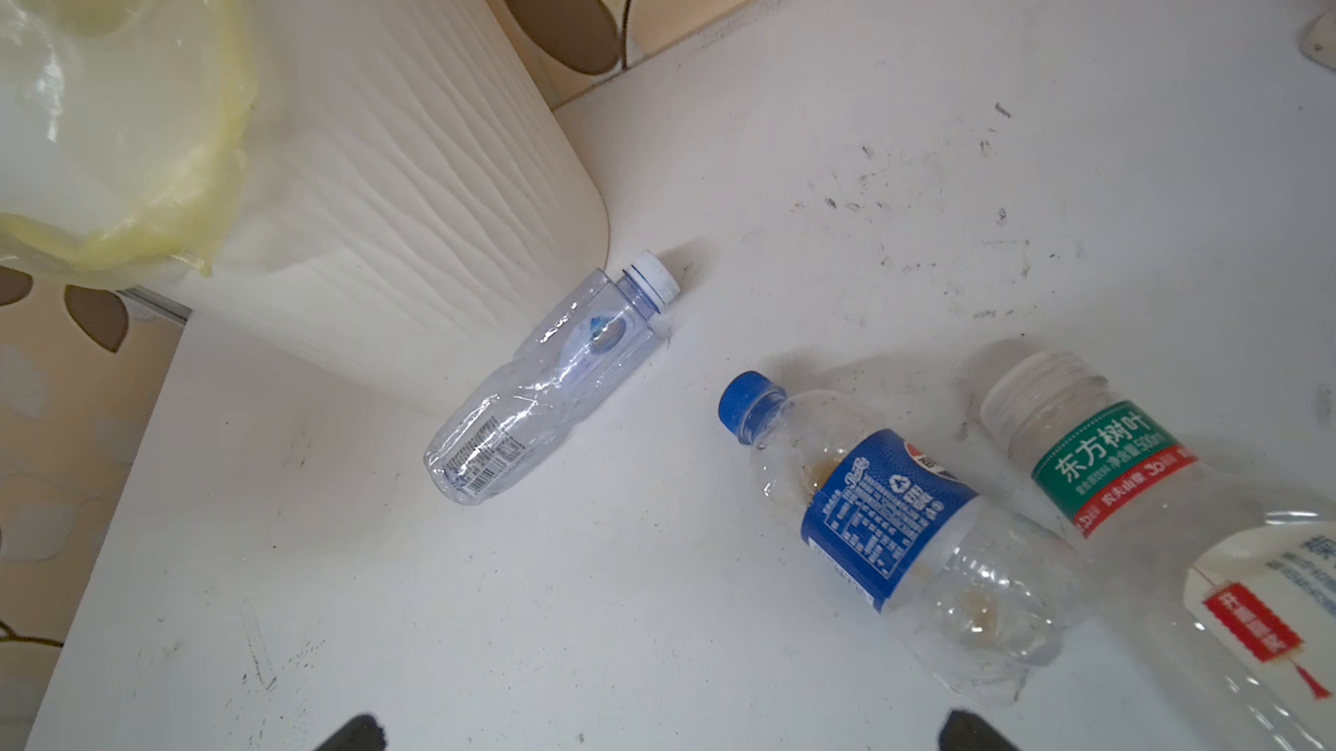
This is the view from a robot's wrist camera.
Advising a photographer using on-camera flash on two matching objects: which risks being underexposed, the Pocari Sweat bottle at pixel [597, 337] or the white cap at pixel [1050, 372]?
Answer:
the Pocari Sweat bottle
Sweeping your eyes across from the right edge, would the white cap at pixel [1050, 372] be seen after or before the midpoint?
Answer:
before
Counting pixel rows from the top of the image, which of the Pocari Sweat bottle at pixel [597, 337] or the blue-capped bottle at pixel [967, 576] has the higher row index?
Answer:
the blue-capped bottle
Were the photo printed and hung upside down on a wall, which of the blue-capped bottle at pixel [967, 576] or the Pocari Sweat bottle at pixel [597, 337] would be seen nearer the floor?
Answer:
the Pocari Sweat bottle
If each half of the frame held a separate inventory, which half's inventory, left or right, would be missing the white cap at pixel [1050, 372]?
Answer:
left
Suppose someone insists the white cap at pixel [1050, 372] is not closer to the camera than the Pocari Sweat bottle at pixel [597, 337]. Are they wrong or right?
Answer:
wrong
